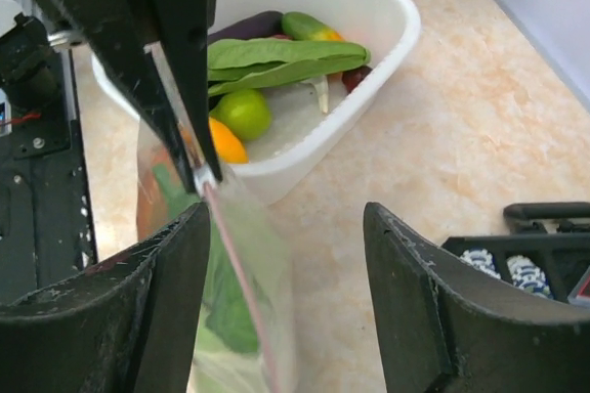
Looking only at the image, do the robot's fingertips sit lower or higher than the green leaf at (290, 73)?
Lower.
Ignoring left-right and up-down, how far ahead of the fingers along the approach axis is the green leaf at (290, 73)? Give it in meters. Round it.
~0.36 m.
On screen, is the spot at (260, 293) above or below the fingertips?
Below.
